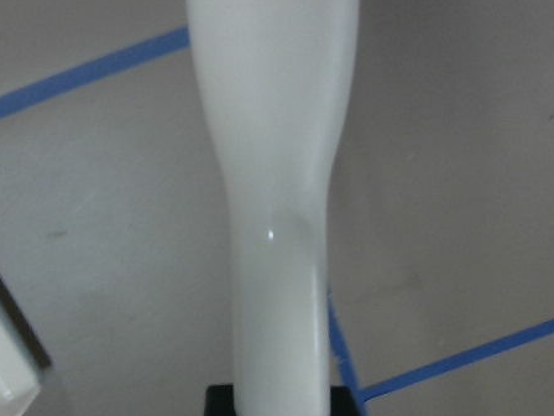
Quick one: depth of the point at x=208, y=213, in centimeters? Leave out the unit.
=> 32.6
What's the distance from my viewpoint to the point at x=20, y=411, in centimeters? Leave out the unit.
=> 32.8
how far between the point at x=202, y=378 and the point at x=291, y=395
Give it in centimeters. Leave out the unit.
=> 23.5
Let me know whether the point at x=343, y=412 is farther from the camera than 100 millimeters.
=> yes
